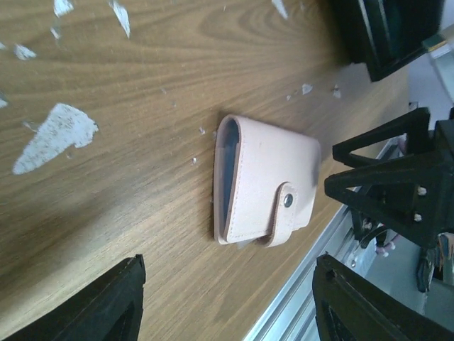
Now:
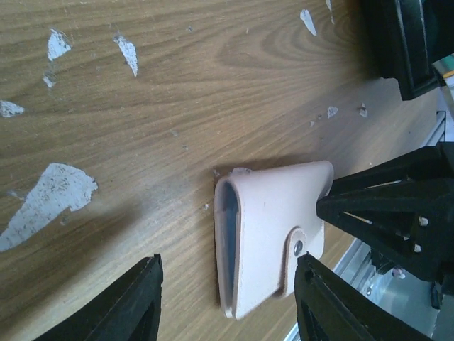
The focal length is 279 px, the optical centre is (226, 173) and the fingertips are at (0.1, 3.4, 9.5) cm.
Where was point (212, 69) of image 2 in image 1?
[195, 38]
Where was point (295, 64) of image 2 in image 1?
[269, 42]
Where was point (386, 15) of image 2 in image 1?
[351, 3]
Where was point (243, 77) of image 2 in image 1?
[223, 48]
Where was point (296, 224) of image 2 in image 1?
[288, 179]
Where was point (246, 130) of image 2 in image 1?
[227, 95]
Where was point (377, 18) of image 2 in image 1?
[342, 6]
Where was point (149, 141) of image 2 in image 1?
[141, 94]
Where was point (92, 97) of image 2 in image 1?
[92, 51]
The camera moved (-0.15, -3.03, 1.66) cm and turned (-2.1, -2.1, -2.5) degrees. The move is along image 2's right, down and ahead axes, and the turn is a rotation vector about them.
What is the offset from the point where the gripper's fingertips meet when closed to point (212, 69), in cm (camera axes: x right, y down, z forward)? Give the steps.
In image 1: (195, 38)
Lens distortion: small
With the camera's turn undone = (195, 38) rotated by (2.1, 2.1, 2.5) degrees = (211, 25)
Disparity in y = 25 − 69 = -44 px
Pixels from centre = 25 − 173 = -148 px
Depth = (focal length × move down − pixels from centre × move ahead) / disparity = (279 × (-3.03) − (-148) × 1.66) / (-44) = (-845.37 − (-245.68)) / (-44) = -599.69 / (-44) = 13.6 cm
Right of the camera = (x − centre x) × depth / focal length = (212 − 226) × 13.6 / 279 = -0.7 cm
Down from the camera = (y − centre y) × depth / focal length = (69 − 173) × 13.6 / 279 = -5.1 cm
From the fingertips = (right, down, depth) − fingertips = (-0.7, -5.1, 13.6) − (0.1, 3.4, 9.5) = (-0.8, -8.5, 4.1) cm
Between the fingers? no
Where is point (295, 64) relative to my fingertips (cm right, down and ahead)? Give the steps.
In image 1: (269, 42)
Lens distortion: small
With the camera's turn undone = (269, 42) rotated by (2.1, 2.1, 2.5) degrees = (286, 31)
Disparity in y = 31 − 64 = -33 px
Pixels from centre = 31 − 173 = -142 px
Depth = (focal length × move down − pixels from centre × move ahead) / disparity = (279 × (-3.03) − (-142) × 1.66) / (-33) = (-845.37 − (-235.72)) / (-33) = -609.65 / (-33) = 18.5 cm
Right of the camera = (x − centre x) × depth / focal length = (295 − 226) × 18.5 / 279 = 4.6 cm
Down from the camera = (y − centre y) × depth / focal length = (64 − 173) × 18.5 / 279 = -7.2 cm
From the fingertips = (right, down, depth) − fingertips = (4.6, -7.2, 18.5) − (0.1, 3.4, 9.5) = (4.5, -10.6, 9.0) cm
Between the fingers? no
